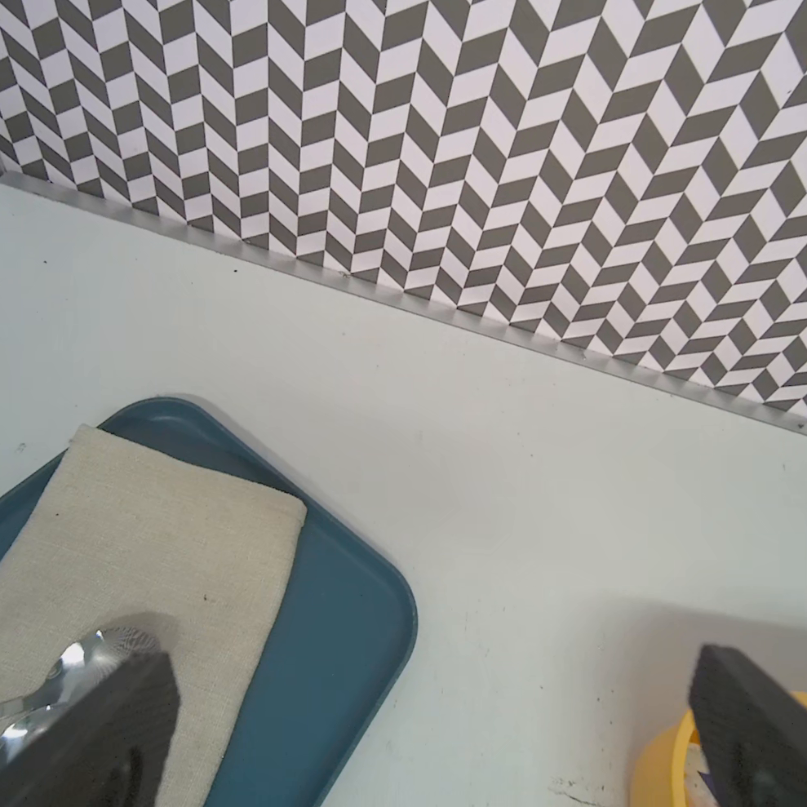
Moving straight along its axis, the tool tip reaches the level of the blue tray at <341, 639> after 5.5 inches.
The left-right offset of the blue tray at <341, 639> with respect to the end effector is 1.2 inches left.
Measured sideways from the fingers, the position of the beige cloth at <157, 544> is 5.2 inches left.
